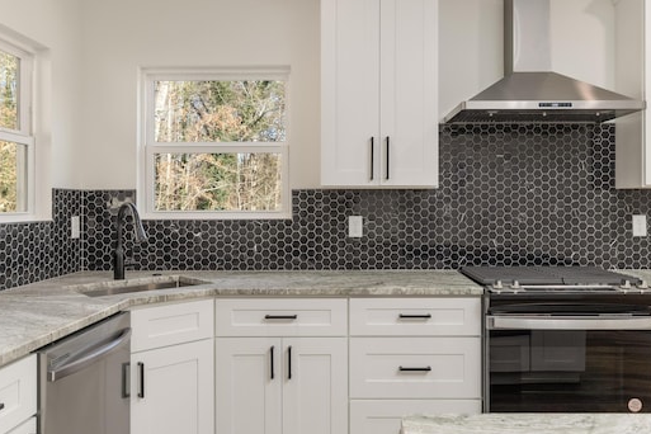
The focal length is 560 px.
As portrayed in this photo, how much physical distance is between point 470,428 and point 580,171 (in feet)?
8.43

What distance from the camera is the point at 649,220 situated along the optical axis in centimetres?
314

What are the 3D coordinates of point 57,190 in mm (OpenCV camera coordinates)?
(-1375, -134, 2902)

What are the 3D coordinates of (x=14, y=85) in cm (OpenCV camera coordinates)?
(-149, -63, 271)

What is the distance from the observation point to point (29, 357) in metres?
1.58

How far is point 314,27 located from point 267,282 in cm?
148

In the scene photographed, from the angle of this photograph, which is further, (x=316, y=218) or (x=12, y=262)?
(x=316, y=218)

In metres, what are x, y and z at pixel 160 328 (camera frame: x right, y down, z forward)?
(-0.68, 0.46, 2.35)

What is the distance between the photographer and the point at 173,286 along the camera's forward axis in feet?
9.67

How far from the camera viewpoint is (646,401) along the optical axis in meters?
2.44

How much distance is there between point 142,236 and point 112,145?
2.59ft

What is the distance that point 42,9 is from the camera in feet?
8.95

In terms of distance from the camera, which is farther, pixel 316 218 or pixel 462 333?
pixel 316 218

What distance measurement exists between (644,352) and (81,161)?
3003mm

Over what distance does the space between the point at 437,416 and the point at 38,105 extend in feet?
8.52

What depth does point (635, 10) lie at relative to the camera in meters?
2.89

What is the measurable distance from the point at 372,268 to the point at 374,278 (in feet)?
1.13

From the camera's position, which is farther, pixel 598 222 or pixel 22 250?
pixel 598 222

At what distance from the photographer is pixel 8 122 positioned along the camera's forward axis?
2657 millimetres

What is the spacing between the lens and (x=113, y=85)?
10.5ft

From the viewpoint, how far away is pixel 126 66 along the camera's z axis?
319cm
